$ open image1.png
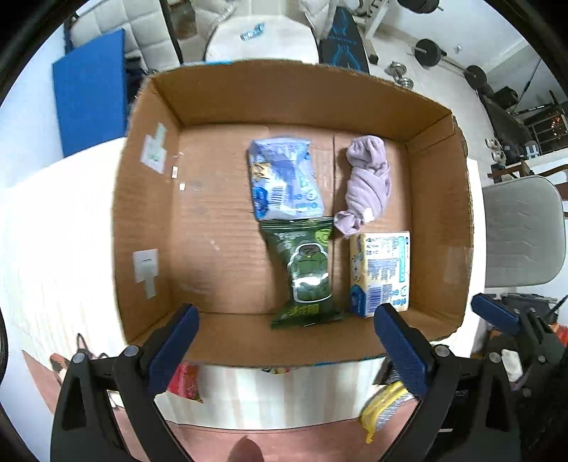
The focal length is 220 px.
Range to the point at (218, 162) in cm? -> 26.3
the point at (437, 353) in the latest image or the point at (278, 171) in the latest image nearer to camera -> point at (437, 353) in the latest image
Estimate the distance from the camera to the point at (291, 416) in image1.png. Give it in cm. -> 29.6
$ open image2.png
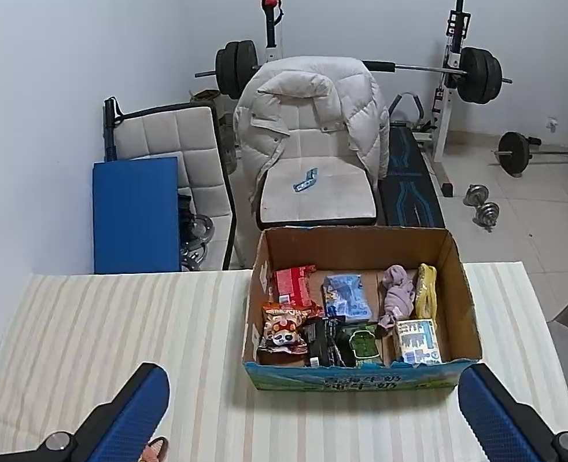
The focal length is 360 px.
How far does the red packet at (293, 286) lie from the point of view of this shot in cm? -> 57.8
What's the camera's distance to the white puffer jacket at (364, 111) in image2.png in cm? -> 124.6
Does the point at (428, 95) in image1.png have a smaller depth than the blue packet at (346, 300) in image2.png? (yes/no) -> No
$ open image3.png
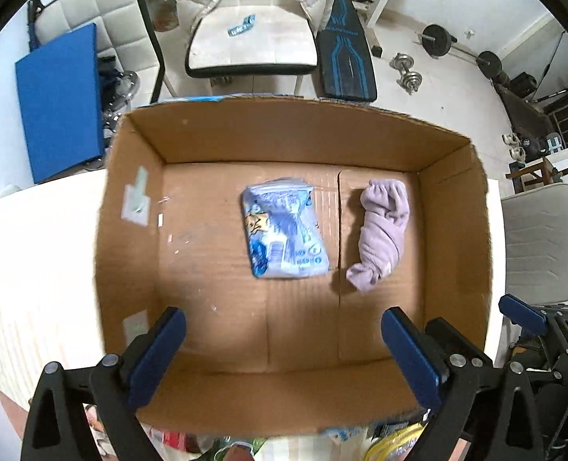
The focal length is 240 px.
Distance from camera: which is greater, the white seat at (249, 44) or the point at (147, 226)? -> white seat at (249, 44)
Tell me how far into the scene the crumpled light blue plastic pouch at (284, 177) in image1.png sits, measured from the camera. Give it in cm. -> 25.4
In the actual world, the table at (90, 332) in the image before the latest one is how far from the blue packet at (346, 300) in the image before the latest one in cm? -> 49.0
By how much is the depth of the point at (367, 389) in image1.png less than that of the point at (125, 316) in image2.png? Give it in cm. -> 29.9
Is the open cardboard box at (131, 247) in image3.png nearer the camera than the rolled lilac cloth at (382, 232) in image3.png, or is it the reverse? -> open cardboard box
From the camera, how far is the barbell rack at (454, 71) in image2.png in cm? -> 150.2
